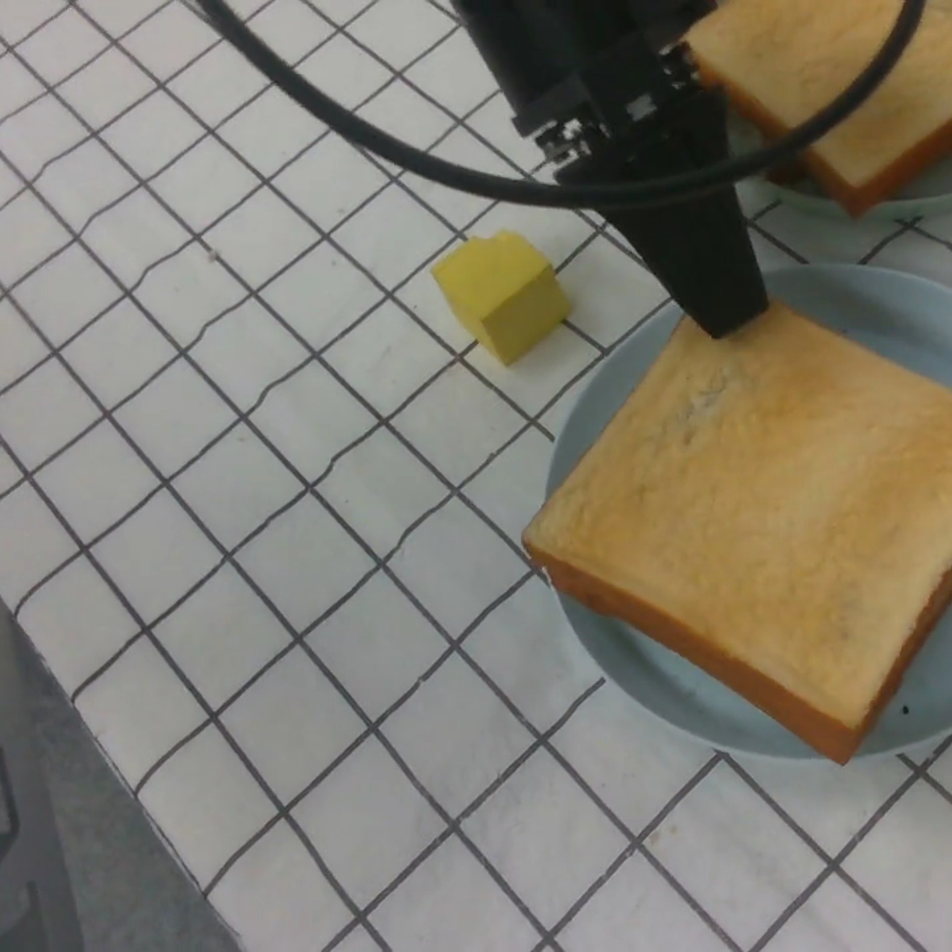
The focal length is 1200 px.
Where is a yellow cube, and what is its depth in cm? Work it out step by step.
Position in the image: (499, 282)
Edges: (464, 245), (543, 337)
Size in pixels = √((543 − 464)² + (337 − 245)²) = 121 px
Physical size ≈ 4.7 cm
Distance from the camera = focal length × physical size / size in pixels = 1200 × 4.7 / 121 = 46.6 cm
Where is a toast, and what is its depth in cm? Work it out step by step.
Position in the image: (775, 513)
Edges: (626, 404), (947, 604)
Size in pixels = √((947 − 626)² + (604 − 404)²) = 378 px
Physical size ≈ 12.3 cm
Distance from the camera = focal length × physical size / size in pixels = 1200 × 12.3 / 378 = 39.0 cm
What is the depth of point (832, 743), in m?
0.363
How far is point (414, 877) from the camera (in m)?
0.395
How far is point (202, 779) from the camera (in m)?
0.425
